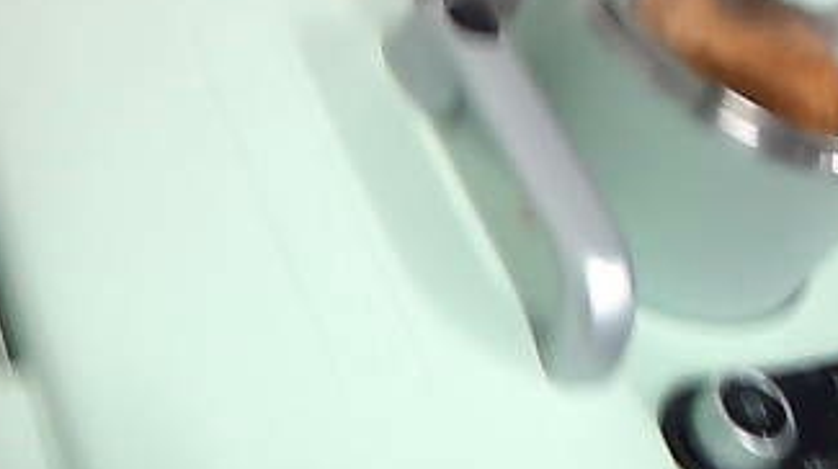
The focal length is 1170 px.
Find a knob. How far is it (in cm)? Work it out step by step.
Position in the image: (746, 431)
Edge pixels: (695, 450), (787, 404)
Size in the image = sqrt((787 - 695)**2 + (450 - 404)**2) = 103 px
Physical size ~ 3.6 cm
Depth = focal length * physical size / size in the image = 1170 * 3.6 / 103 = 40.9 cm
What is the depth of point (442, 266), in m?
0.352
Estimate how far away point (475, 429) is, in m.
0.319
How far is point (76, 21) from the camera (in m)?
0.359
